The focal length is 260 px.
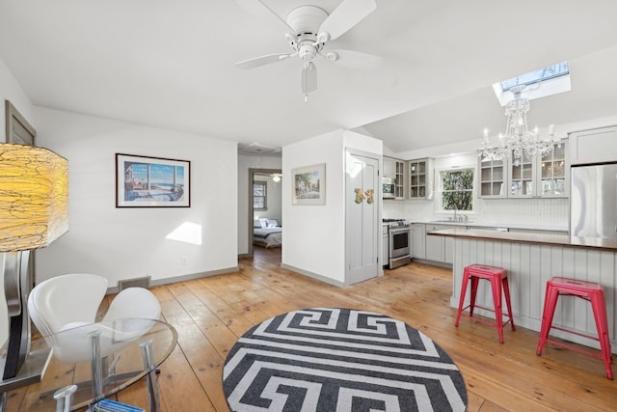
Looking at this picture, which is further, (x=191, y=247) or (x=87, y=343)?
(x=191, y=247)

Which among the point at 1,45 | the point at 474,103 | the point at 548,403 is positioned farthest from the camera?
the point at 474,103

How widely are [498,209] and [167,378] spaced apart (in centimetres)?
571

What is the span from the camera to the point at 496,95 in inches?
157

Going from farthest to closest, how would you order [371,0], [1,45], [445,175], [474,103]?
[445,175], [474,103], [1,45], [371,0]

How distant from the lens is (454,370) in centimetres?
199

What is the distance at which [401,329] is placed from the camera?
262cm

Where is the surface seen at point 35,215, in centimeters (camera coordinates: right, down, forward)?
(-133, 5, 128)

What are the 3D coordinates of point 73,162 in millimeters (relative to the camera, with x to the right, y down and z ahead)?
(-3005, -555, 3381)

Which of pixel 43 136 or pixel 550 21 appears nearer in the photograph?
pixel 550 21

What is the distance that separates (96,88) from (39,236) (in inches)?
83.3

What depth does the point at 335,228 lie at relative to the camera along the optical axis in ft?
13.6

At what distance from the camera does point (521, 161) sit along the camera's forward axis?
449 centimetres

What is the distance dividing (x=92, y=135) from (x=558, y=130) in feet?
22.7

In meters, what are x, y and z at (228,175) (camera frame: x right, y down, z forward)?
(-1.44, -0.56, 4.78)

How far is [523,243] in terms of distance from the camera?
103 inches

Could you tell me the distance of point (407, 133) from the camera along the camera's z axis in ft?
18.1

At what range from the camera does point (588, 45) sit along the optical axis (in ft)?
6.34

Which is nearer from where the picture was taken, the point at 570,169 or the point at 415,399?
the point at 415,399

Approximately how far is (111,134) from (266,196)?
6.11 m

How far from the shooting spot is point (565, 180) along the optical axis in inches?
159

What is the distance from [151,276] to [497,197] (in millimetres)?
5965

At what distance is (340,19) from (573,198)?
398cm
